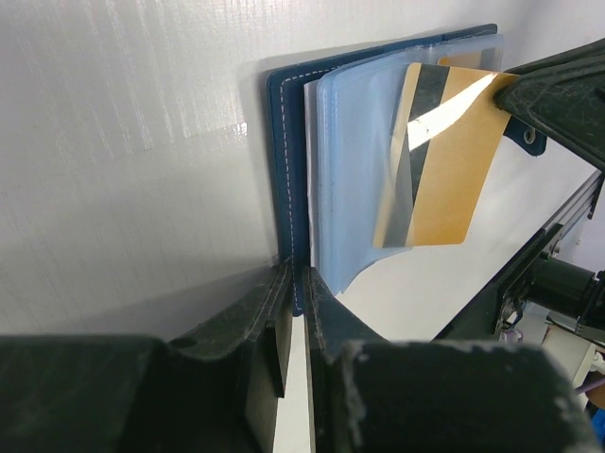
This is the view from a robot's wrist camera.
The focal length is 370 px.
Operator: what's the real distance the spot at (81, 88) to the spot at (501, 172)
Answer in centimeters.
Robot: around 29.0 centimeters
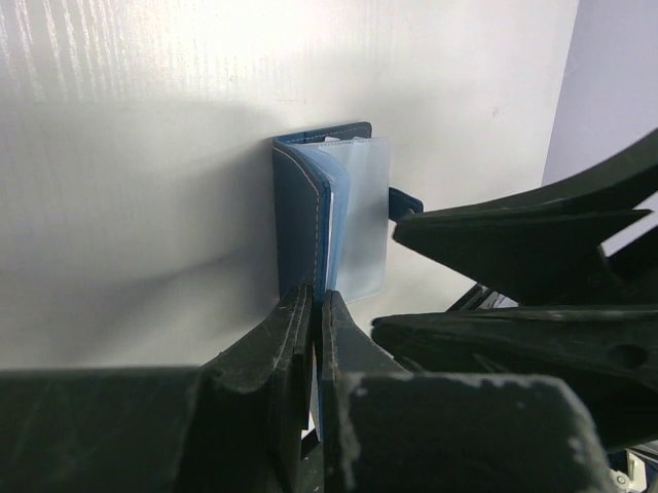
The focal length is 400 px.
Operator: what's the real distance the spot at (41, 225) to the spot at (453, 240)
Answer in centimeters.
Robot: around 16.4 centimeters
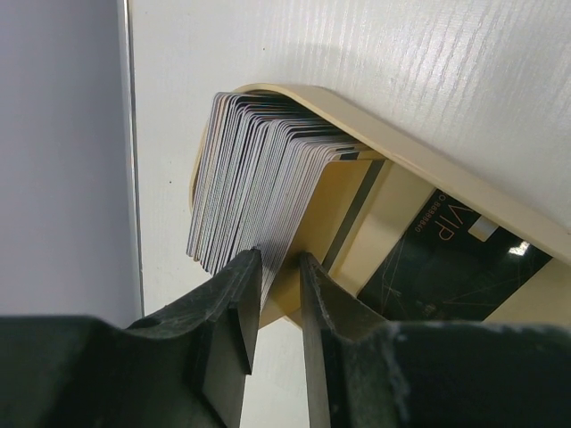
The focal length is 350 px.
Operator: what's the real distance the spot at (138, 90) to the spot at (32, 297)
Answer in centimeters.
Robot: around 20.5 centimeters
